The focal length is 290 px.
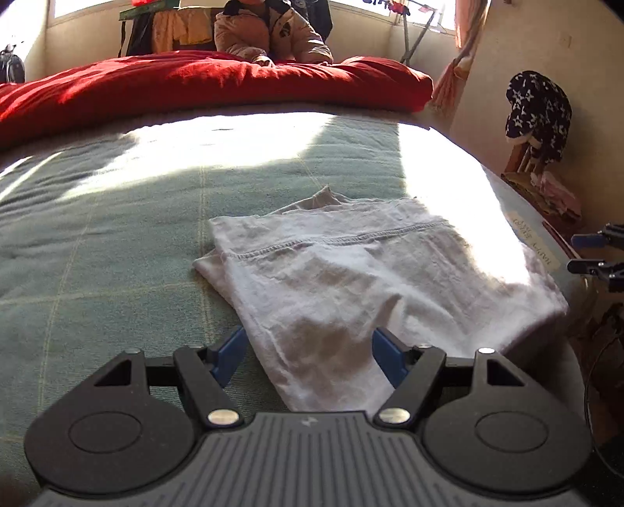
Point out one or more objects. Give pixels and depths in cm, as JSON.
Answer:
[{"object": "bed", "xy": [98, 250], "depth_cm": 25.5}, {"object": "folded white garment", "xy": [374, 281], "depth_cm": 23.9}]

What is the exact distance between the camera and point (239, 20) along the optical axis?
0.924 metres

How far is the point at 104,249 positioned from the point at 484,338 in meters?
0.405

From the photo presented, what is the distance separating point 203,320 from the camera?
224 mm

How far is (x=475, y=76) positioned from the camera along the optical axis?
53.61 inches

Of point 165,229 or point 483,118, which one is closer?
point 165,229

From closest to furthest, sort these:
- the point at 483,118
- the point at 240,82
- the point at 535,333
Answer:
the point at 535,333 < the point at 240,82 < the point at 483,118

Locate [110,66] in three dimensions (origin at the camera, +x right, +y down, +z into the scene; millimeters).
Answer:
(-647, -645, 615)

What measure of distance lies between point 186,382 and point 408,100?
1.057 m

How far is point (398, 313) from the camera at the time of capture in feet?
0.704

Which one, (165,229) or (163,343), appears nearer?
(163,343)

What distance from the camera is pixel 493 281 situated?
0.999 feet

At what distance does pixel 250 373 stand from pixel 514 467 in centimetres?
18.8

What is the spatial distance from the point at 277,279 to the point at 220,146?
0.326 metres

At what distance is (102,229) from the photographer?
27.7cm

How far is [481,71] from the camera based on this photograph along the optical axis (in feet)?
4.290

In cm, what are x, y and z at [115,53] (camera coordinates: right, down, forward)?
(-136.7, -149.4, 129.5)

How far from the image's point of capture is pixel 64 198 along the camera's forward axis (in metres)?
0.311
